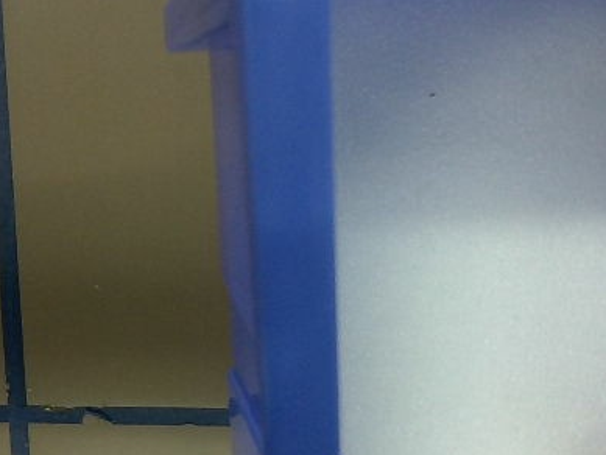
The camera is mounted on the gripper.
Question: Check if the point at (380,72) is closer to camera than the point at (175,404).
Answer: Yes.

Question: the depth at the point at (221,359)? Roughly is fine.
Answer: 37 centimetres.

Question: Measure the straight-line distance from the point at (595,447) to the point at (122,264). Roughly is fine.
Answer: About 23 centimetres, straight-line.

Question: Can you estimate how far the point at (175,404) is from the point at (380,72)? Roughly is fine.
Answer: I'd say 21 centimetres.

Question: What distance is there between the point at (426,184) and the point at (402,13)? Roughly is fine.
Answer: Estimated: 6 centimetres.

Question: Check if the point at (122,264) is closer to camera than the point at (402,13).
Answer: No.

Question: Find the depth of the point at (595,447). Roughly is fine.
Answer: The point at (595,447) sits about 32 centimetres away.

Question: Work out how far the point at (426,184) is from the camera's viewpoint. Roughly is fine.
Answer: That's 28 centimetres.

